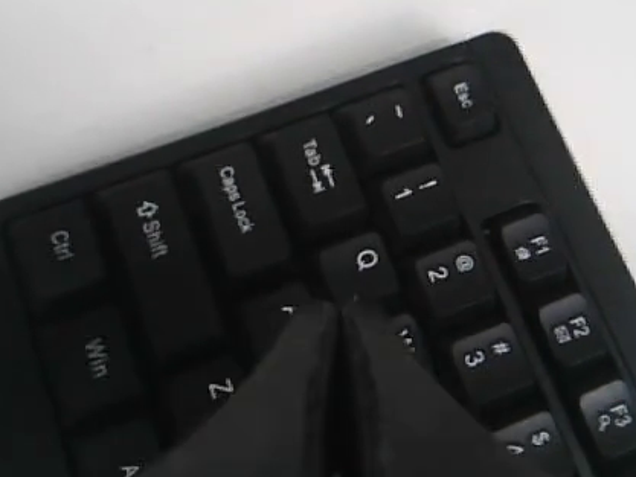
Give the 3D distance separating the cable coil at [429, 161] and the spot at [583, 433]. I can't tell, because I don't see any cable coil.
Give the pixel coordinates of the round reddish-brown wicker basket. I don't see any round reddish-brown wicker basket in this image.
